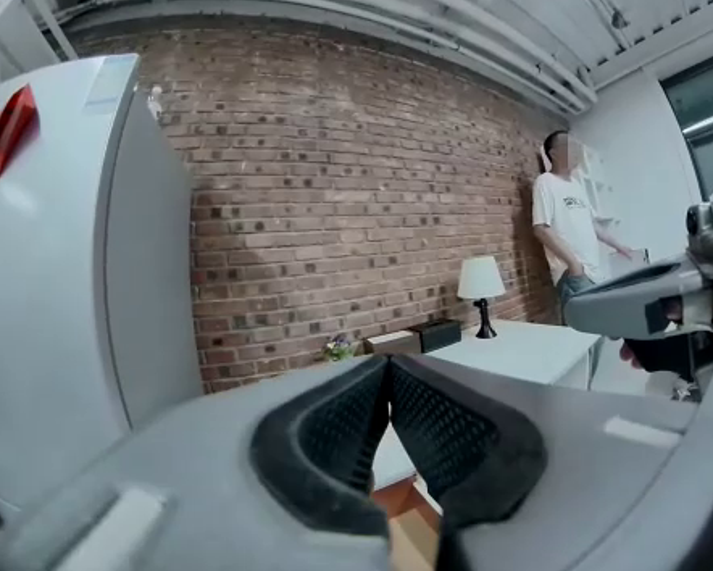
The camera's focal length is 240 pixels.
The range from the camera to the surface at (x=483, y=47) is 1.01 meters.
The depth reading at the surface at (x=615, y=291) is 0.11 meters.
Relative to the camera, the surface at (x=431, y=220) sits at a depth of 1.13 meters.
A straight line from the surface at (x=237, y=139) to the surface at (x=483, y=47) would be 1.64 meters long.
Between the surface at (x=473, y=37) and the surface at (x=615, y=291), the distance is 1.85 meters.
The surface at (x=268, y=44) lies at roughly 0.84 meters from the camera.
